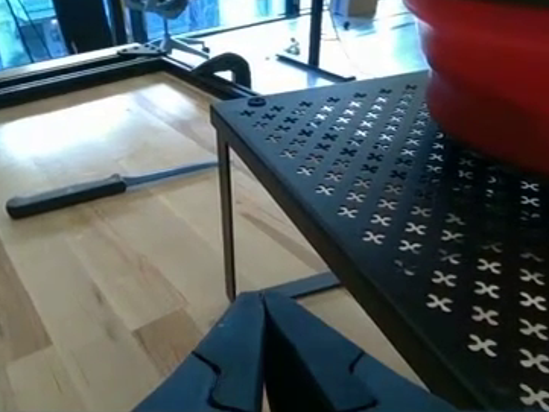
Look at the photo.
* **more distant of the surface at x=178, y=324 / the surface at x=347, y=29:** the surface at x=347, y=29
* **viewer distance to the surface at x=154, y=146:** 532 mm
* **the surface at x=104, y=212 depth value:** 420 mm
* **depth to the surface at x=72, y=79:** 687 mm
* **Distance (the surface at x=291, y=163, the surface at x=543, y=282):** 98 mm
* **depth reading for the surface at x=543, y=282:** 147 mm
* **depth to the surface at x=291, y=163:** 203 mm
